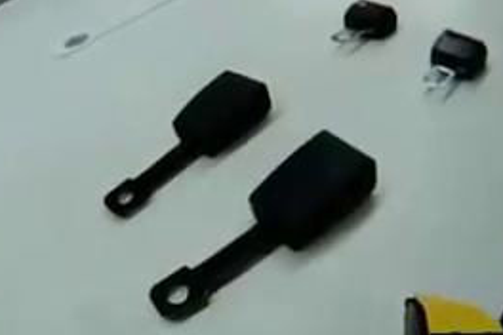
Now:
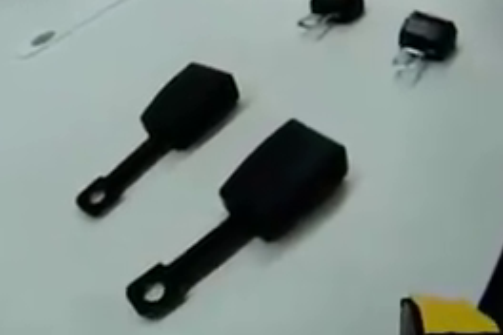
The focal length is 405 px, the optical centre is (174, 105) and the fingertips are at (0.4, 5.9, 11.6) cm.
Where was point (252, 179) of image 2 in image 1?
[281, 188]
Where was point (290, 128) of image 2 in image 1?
[321, 139]
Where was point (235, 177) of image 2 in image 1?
[264, 186]
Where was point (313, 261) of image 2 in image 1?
[338, 272]
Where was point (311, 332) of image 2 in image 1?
out of view
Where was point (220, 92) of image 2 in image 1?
[252, 101]
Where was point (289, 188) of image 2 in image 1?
[318, 199]
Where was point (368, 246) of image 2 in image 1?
[393, 259]
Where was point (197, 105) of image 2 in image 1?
[229, 113]
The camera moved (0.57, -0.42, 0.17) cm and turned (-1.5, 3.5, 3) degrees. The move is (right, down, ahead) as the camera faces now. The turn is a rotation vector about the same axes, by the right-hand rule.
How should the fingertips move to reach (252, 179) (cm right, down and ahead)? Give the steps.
Match in image 1: (281, 188)
Lens distortion: small
Without the rotation = (281, 188) rotated by (1.5, -3.5, -3) degrees = (258, 171)
Disparity in y = 171 − 179 = -8 px, too small to triangulate
Estimated depth ≈ 24.1 cm
Right of the camera ≈ 4.8 cm
Down from the camera ≈ 4.6 cm
From the fingertips = (right, down, depth) − fingertips = (4.8, 4.6, 24.1) − (0.4, 5.9, 11.6) = (4.4, -1.3, 12.5) cm
Between the fingers? no
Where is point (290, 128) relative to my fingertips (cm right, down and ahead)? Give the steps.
Match in image 1: (321, 139)
Lens distortion: small
Without the rotation = (321, 139) rotated by (1.5, -3.5, -3) degrees = (295, 121)
Disparity in y = 121 − 128 = -7 px, too small to triangulate
Estimated depth ≈ 25.6 cm
Right of the camera ≈ 7.6 cm
Down from the camera ≈ 1.5 cm
From the fingertips = (right, down, depth) − fingertips = (7.6, 1.5, 25.6) − (0.4, 5.9, 11.6) = (7.2, -4.4, 14.0) cm
Between the fingers? no
